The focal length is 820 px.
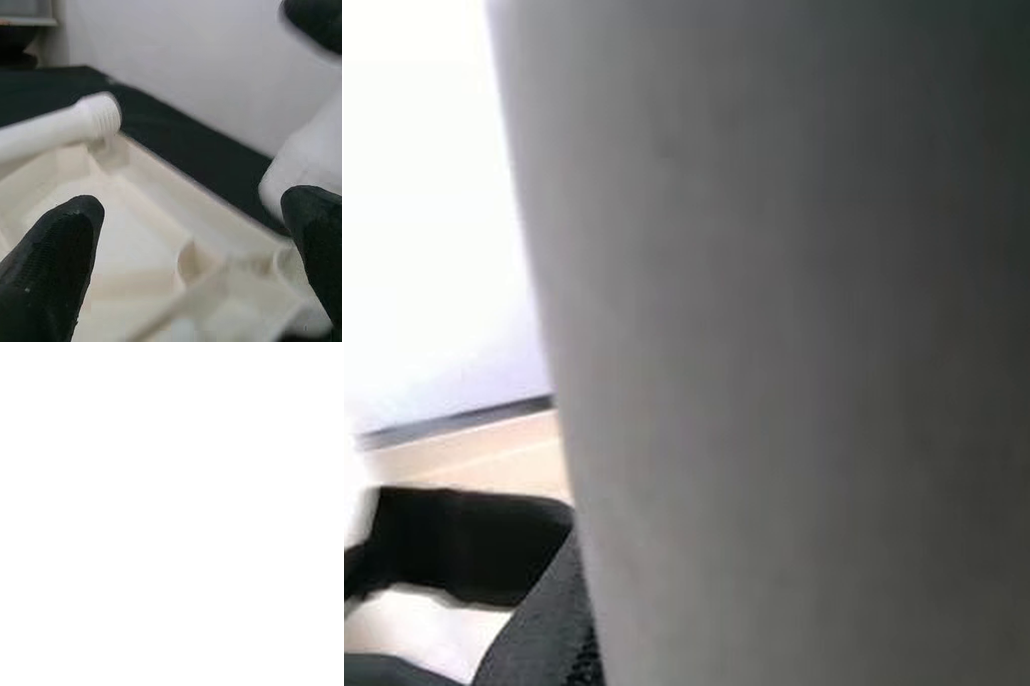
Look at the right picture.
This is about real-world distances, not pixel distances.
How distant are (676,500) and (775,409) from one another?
1.0 cm

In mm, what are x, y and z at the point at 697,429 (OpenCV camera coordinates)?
(1, 5, 51)

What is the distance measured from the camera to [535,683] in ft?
0.215

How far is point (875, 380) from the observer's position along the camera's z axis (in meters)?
0.045

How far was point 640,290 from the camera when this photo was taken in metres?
0.050

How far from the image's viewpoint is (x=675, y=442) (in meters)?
0.052

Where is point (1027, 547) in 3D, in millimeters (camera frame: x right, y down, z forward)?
(20, 12, 45)

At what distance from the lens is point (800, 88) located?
42 mm

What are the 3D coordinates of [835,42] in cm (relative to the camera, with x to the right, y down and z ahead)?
(0.7, -1.5, 4.1)

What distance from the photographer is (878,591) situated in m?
0.049

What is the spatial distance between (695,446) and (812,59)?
0.078 feet

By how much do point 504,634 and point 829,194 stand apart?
0.159 feet

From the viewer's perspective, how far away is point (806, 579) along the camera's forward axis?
0.166 feet

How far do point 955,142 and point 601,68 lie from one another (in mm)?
20

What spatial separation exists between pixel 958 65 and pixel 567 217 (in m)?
0.025

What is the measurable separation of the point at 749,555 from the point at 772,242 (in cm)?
2.0

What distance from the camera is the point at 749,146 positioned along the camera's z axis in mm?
44

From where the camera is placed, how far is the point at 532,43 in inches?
1.99
